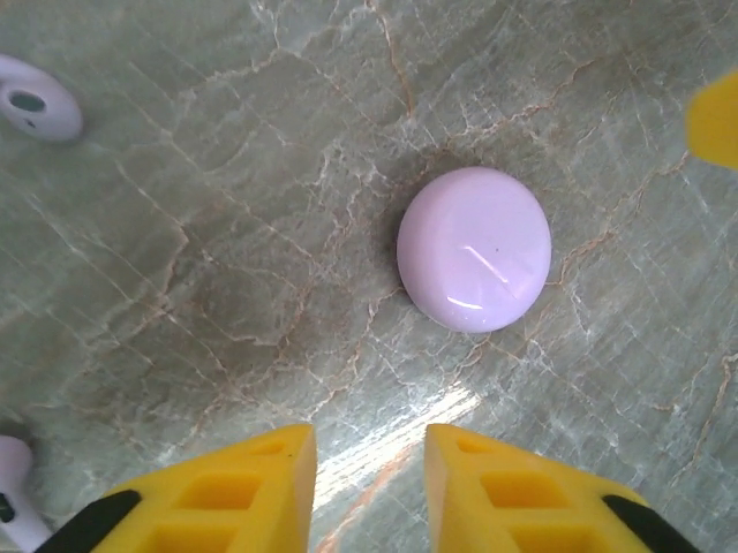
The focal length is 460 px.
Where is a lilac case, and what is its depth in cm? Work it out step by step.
Location: (473, 247)
Opposite edges: (438, 321), (511, 176)
Size in pixels = sqrt((511 - 438)^2 + (321 - 176)^2) = 162 px
True size ≈ 4.8 cm
Depth = focal length * true size / size in pixels = 460 * 4.8 / 162 = 13.6 cm
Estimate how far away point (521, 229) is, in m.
0.133
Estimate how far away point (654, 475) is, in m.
0.184
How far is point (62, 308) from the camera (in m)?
0.112
